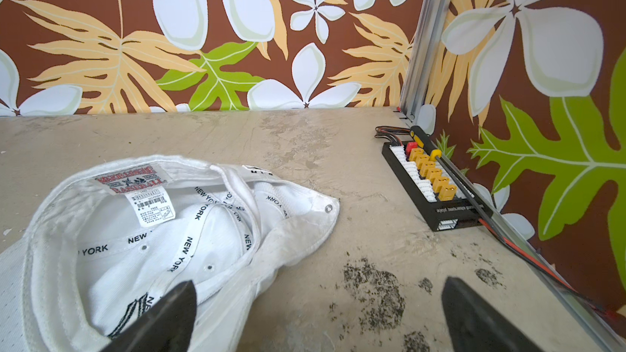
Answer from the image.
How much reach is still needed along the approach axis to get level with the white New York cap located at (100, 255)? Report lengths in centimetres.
8.9 centimetres

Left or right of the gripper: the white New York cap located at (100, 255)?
left

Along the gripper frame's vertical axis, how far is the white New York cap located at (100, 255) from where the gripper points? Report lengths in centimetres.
down by 8.0 centimetres

